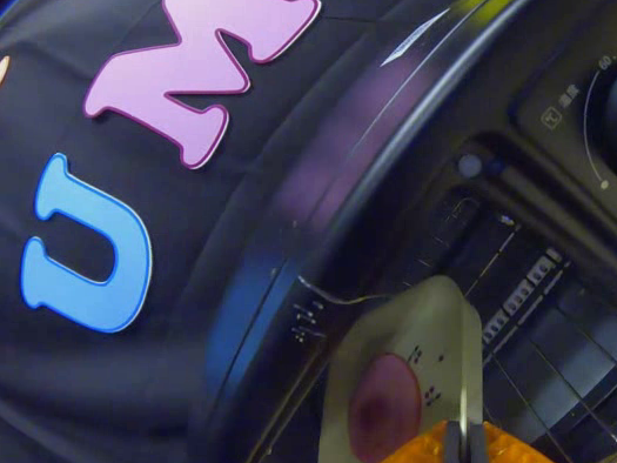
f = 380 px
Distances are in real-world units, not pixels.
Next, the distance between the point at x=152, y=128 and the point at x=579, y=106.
~674 millimetres
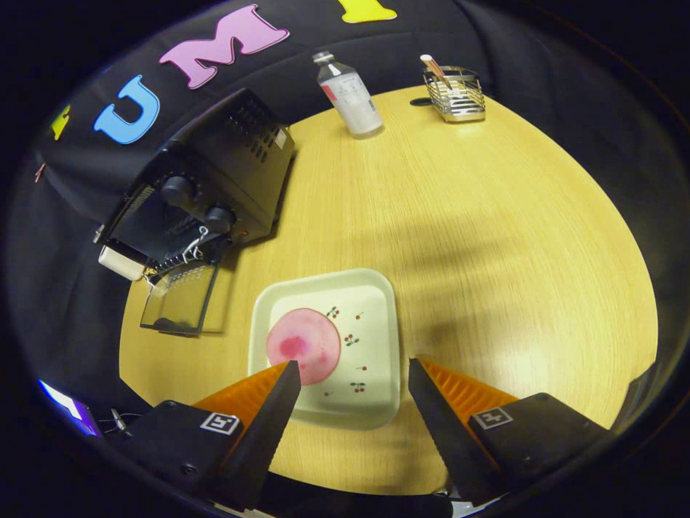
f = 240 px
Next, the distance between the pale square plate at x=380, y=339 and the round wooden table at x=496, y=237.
~147 millimetres
